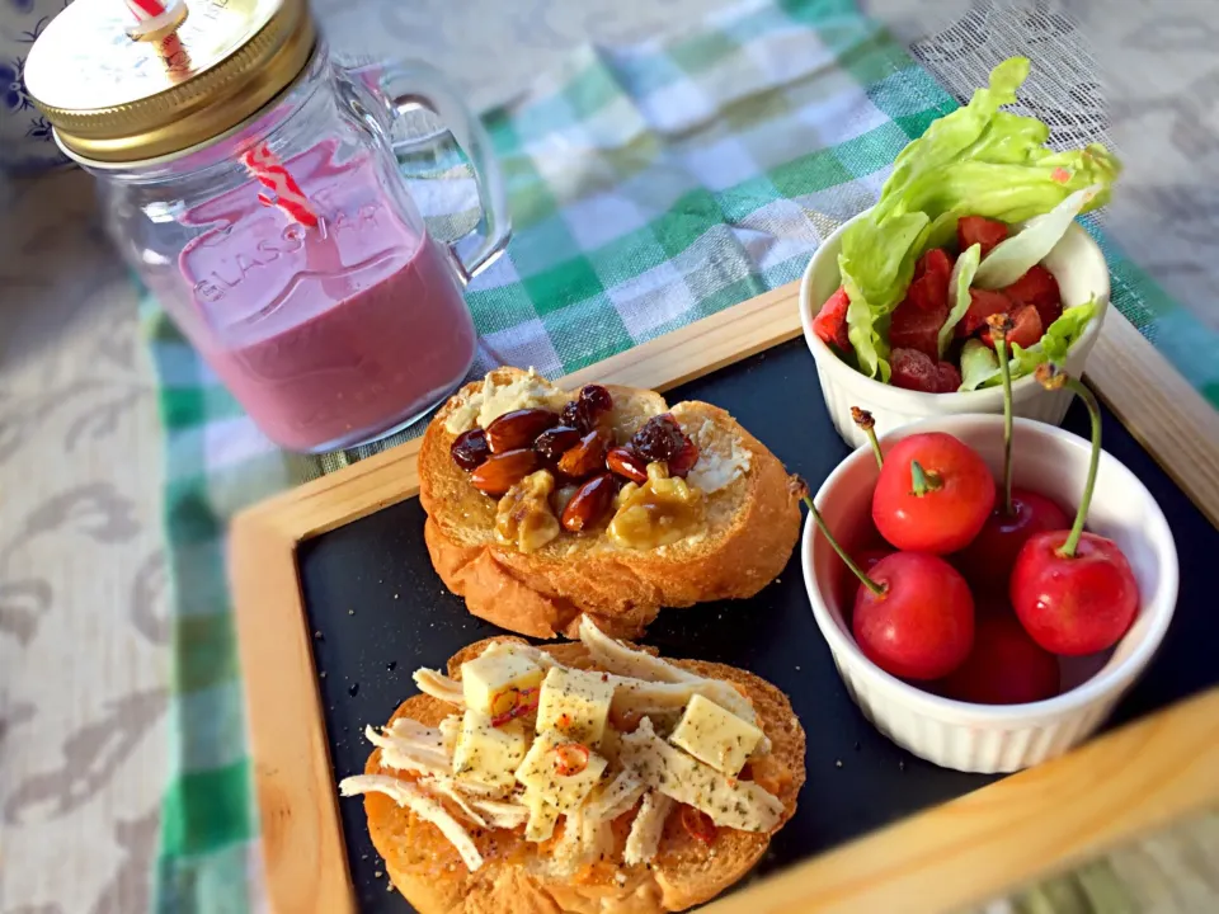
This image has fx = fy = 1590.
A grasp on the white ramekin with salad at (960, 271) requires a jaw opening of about 61mm.
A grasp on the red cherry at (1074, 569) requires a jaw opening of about 23mm.
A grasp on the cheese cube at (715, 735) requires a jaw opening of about 15mm.
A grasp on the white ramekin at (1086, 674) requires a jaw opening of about 74mm.
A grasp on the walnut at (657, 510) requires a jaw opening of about 23mm.
